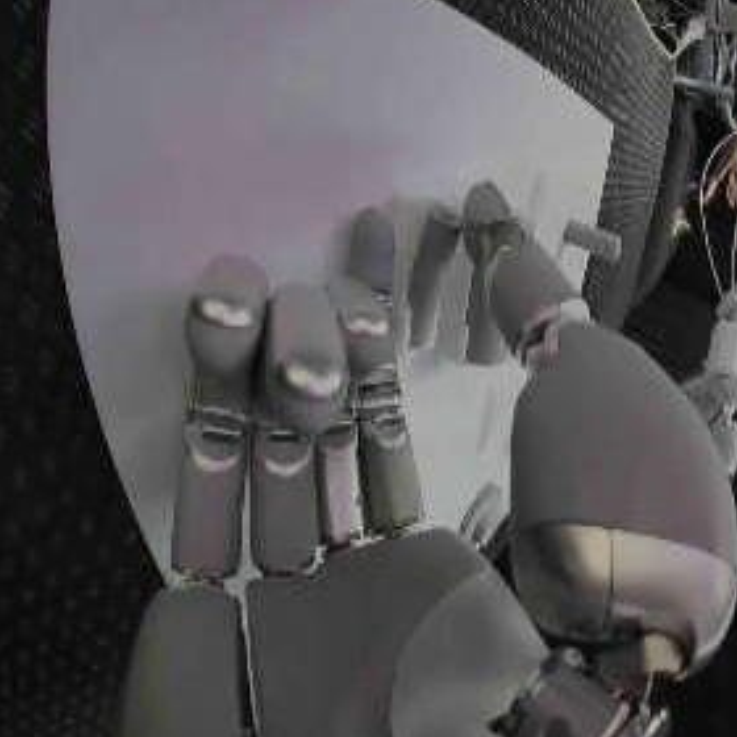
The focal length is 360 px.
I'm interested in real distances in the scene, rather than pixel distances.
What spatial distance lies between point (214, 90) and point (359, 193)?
0.059m

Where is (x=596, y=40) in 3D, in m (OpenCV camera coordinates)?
(0.176, -0.211, 0.193)

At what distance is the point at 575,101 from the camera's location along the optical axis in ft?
0.651

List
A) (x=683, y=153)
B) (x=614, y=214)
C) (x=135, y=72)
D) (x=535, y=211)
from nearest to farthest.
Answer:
1. (x=135, y=72)
2. (x=535, y=211)
3. (x=614, y=214)
4. (x=683, y=153)

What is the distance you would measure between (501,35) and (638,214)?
47.9 centimetres

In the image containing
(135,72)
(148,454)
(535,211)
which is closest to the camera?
(135,72)

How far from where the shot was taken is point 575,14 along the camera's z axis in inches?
6.48

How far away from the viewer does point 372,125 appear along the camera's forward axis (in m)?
0.116

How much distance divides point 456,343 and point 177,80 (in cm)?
16.7

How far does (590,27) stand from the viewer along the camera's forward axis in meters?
0.182

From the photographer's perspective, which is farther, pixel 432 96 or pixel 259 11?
pixel 432 96

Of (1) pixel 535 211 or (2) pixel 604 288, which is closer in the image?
(1) pixel 535 211

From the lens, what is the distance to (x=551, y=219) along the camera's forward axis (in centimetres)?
22.4

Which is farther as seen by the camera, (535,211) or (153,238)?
(535,211)

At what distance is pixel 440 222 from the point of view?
0.143m

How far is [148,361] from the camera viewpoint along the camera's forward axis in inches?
3.89

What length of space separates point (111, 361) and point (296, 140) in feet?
0.255

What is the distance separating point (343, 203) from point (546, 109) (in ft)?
0.507

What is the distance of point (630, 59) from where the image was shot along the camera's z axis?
0.244m

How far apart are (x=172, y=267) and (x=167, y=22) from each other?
0.054m

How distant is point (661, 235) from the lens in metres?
1.039

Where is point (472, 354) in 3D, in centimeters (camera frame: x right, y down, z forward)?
(5.1, -0.6, 16.8)

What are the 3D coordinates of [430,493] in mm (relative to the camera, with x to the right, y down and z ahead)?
(43, 72, 245)
